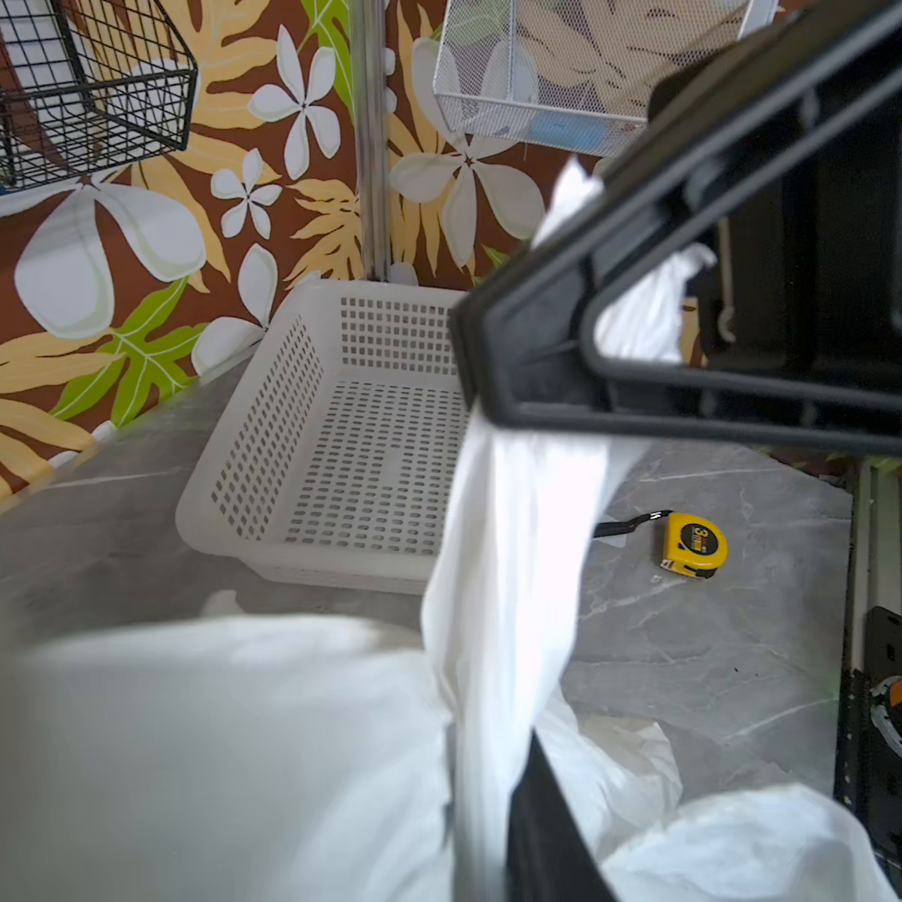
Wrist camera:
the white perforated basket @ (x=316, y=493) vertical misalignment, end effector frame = 179 mm down.
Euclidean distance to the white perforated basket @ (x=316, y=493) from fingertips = 436 mm.
